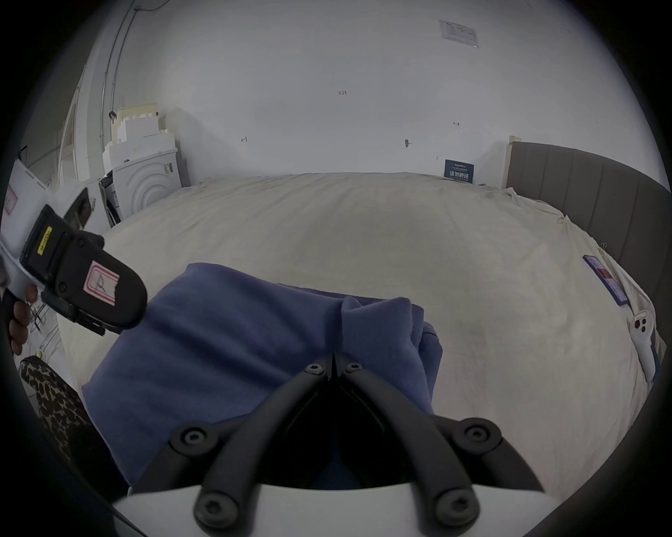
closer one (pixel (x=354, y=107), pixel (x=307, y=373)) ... pixel (x=307, y=373)
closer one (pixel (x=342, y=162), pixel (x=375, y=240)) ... pixel (x=375, y=240)
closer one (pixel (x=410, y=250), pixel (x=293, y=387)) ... pixel (x=293, y=387)
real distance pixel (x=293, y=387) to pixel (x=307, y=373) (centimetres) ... 1.2
